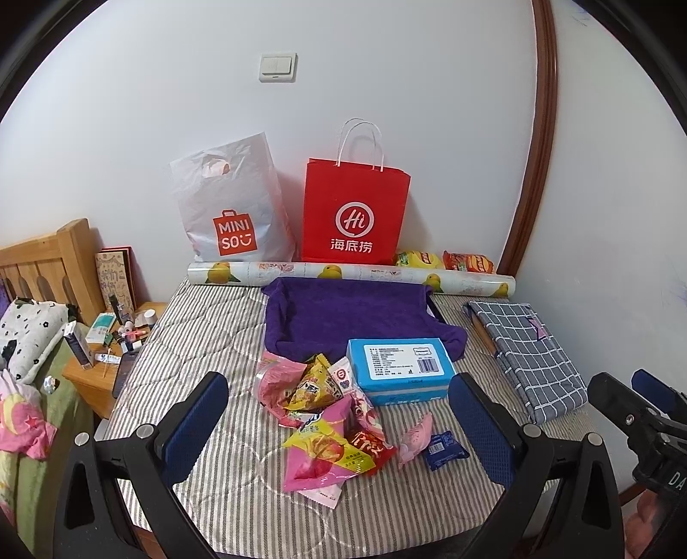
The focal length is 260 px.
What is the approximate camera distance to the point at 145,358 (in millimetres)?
365

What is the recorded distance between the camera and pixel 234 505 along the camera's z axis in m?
0.217

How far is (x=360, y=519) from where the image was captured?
0.224m

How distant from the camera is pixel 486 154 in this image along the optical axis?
0.608 meters

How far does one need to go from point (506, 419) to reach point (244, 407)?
34.6cm

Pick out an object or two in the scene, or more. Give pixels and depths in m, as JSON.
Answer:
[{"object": "purple towel", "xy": [348, 318], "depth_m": 0.524}, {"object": "orange logo", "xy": [235, 235], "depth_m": 0.536}]

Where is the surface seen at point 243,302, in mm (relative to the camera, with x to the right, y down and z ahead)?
(-201, 7, 533)

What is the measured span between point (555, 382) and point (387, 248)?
1.638 ft

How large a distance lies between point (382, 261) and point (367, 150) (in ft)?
0.952

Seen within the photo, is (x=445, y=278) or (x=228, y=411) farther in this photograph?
(x=445, y=278)

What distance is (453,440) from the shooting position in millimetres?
303

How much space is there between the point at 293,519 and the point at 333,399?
0.162m

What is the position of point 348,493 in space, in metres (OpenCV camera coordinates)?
(0.012, 0.230, 0.252)

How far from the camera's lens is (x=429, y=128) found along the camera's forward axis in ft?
1.858

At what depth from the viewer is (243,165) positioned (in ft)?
1.409

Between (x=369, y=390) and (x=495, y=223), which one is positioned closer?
(x=369, y=390)

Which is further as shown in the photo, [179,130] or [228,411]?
[179,130]

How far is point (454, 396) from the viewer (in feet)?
0.334
